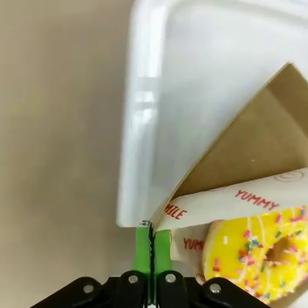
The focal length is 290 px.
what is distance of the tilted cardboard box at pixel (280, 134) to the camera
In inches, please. 6.6 in
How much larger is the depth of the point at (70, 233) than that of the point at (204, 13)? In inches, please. 2.2 in
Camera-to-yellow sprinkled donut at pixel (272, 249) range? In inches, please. 6.1 in
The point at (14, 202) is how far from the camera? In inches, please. 8.9 in
